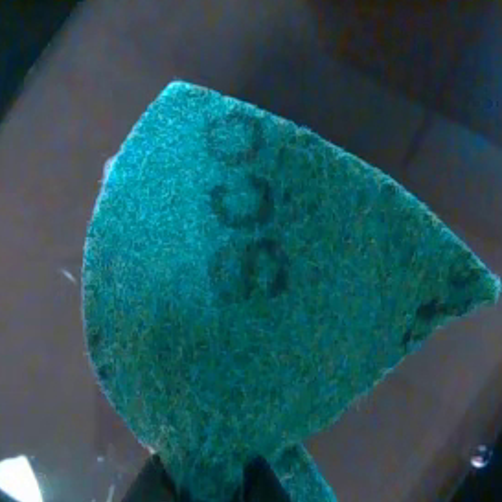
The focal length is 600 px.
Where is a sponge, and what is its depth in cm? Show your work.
Position in the image: (276, 273)
Edge pixels: (182, 488), (364, 164)
Apparent size = √((364 - 182)² + (488 - 164)²) = 372 px
Physical size ≈ 5.2 cm
Depth = focal length × physical size / apparent size = 600 × 5.2 / 372 = 8.4 cm
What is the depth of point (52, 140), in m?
0.171
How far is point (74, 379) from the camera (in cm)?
17.3
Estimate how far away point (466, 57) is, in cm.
17.3
